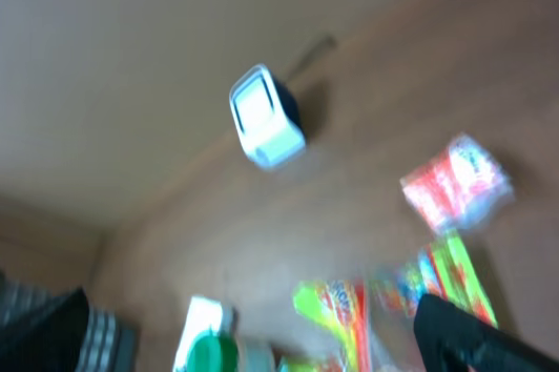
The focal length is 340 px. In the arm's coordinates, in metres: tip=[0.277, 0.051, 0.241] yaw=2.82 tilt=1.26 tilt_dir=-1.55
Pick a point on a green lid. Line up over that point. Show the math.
Green lid: at (213, 355)
Where the gripper would land: below the picture
Gap right in the picture: about -0.234 m
Gap up in the picture: about 0.050 m
Picture right, in the arm's axes = (cos(yaw), sin(yaw)) = (cos(2.82), sin(2.82)) = (-0.949, 0.316)
Picture up, in the arm's axes = (-sin(yaw), cos(yaw)) = (-0.316, -0.949)
Move = gap right * picture right + gap up * picture up = -0.234 * (-0.949, 0.316) + 0.050 * (-0.316, -0.949) = (0.206, -0.121) m
New position = tip + move = (0.277, 0.051) + (0.206, -0.121) = (0.483, -0.070) m
Length of the move = sqrt(0.206^2 + (-0.121)^2) = 0.239 m
Lined up before the move (within 0.02 m)? 0.239 >= 0.02, so no
